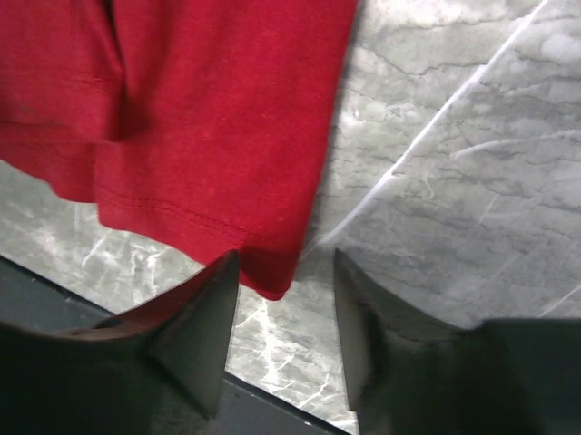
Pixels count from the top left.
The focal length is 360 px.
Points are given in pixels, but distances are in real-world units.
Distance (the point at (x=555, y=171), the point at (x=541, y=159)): 0.2 inches
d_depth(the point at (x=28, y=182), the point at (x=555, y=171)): 3.9 inches
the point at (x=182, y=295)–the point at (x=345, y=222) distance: 2.8 inches
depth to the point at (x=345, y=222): 5.6 inches
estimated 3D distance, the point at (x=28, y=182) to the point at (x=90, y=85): 4.3 inches
